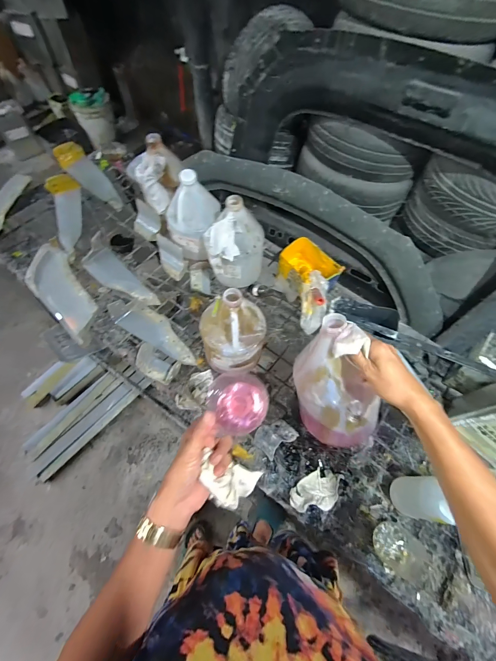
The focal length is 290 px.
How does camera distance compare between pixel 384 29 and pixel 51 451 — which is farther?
pixel 51 451

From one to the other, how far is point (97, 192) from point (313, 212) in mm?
1008

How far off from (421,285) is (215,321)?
1.211 metres

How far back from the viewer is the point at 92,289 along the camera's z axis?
94.3cm

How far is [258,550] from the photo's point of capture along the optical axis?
43.9 cm

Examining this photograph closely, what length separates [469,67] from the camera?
101.1 cm

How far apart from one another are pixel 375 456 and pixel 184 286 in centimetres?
75.0

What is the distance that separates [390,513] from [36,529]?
1473 millimetres

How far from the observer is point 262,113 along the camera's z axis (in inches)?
58.73

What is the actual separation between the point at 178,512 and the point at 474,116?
157.4cm

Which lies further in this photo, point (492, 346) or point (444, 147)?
point (444, 147)

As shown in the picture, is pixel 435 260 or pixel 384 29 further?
pixel 435 260

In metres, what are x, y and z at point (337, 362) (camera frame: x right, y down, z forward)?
(0.146, 0.053, 0.467)

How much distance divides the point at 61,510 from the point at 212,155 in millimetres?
1948

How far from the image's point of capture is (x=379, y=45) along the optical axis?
1.143m

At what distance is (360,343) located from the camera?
0.417m

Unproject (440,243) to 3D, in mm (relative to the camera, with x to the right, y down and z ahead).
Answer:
(1048, -473, 1568)

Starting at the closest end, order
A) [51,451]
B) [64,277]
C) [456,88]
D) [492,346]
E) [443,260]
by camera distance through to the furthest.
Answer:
[492,346] < [64,277] < [456,88] < [51,451] < [443,260]

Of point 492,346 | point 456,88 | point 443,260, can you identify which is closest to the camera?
point 492,346

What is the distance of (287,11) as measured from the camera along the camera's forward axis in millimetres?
1529

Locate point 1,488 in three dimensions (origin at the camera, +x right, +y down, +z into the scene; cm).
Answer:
(-116.7, 74.6, 136.1)

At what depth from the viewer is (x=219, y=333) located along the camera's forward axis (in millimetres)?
652

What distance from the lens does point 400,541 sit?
635mm
